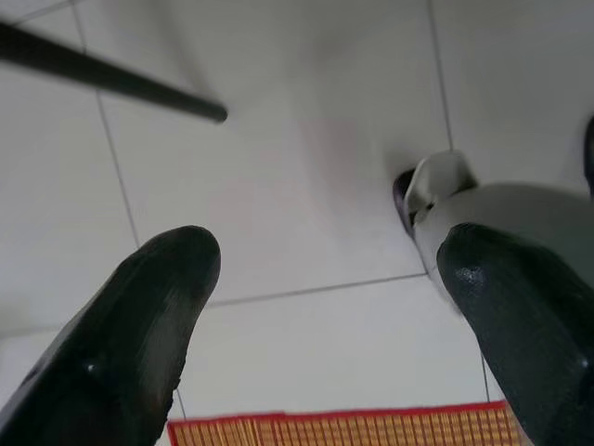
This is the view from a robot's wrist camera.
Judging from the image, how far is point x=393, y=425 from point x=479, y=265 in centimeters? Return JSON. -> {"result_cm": 67.6}
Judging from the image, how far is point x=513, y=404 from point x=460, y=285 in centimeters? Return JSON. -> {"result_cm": 2.7}
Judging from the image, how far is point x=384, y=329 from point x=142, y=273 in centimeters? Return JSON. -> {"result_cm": 59.8}
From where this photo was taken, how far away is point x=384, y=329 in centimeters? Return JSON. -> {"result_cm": 61.7}
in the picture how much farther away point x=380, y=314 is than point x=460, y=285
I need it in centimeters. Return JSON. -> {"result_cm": 52.4}
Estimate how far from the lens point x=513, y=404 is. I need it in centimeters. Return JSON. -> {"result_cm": 7.4}
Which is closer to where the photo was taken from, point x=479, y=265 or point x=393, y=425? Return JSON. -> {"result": "point x=479, y=265"}
